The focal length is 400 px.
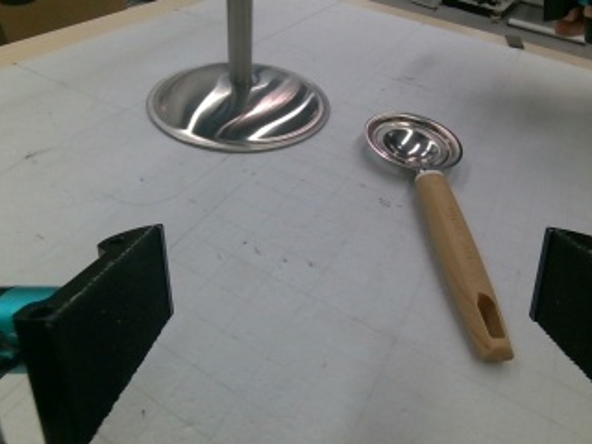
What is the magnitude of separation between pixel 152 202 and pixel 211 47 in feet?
0.79

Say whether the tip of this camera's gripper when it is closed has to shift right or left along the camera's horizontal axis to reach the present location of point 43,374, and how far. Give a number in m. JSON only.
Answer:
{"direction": "left", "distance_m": 0.050}

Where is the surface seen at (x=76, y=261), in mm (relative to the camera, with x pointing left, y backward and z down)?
(112, -210, 20)

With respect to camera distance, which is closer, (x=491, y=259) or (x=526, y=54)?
(x=491, y=259)

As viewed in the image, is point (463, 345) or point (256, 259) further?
point (256, 259)

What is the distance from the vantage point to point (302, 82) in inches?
14.42

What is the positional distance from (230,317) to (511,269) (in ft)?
0.53

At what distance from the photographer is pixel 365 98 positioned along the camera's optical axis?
0.36 meters

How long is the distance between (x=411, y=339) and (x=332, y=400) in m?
0.05

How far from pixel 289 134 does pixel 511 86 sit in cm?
27.2

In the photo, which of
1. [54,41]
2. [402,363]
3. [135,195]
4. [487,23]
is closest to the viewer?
[402,363]

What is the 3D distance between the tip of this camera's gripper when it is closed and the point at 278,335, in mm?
90

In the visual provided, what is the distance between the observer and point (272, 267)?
21.7cm

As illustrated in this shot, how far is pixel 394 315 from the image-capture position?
20.0 centimetres

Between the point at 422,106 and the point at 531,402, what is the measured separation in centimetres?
26.8

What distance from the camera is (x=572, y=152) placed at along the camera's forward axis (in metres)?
0.33

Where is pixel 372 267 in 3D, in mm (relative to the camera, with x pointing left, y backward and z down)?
(-43, -222, 25)

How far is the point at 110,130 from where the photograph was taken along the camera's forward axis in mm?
296

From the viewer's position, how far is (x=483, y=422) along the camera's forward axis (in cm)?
16.5

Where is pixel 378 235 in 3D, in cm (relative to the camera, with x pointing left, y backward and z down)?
(-5.0, -24.0, 0.8)

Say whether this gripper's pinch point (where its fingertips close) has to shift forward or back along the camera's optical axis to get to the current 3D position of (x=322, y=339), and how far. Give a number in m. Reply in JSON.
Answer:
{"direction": "forward", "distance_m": 0.075}

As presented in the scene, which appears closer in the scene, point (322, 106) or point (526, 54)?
point (322, 106)

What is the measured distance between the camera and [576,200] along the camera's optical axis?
0.28 m

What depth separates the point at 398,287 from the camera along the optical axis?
0.700 feet

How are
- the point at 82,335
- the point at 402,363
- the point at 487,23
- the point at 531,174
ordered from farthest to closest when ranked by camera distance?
the point at 487,23 > the point at 531,174 > the point at 402,363 > the point at 82,335

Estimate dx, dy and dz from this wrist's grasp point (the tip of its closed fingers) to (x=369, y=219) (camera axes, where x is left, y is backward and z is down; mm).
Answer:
(-32, -137, -9)

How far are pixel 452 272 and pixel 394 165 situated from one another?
10.4cm
